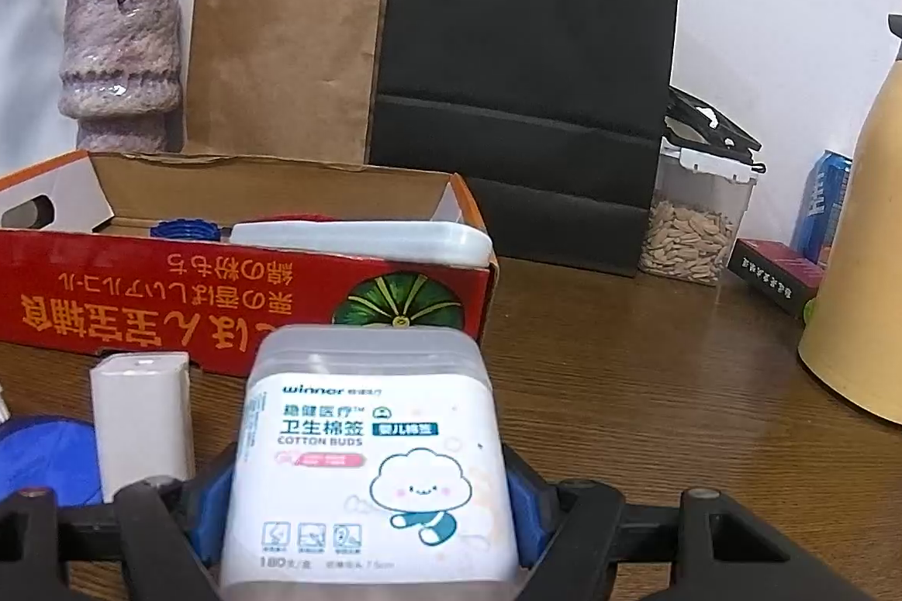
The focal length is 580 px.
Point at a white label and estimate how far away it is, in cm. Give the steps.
Position in the image: (361, 478)
Edge pixels: (235, 479), (504, 477)
Span in the image = sqrt((504 - 235)^2 + (479 - 477)^2) = 269 px
Actual span ≈ 5.3 cm
Depth = focal length * actual span / span in the image = 580 * 5.3 / 269 = 11.4 cm
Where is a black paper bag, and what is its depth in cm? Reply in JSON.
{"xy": [525, 54], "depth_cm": 43.8}
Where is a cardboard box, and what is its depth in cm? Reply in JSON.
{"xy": [43, 257], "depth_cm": 25.5}
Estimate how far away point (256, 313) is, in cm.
26.2
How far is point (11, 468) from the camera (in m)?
0.177
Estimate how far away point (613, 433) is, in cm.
26.7
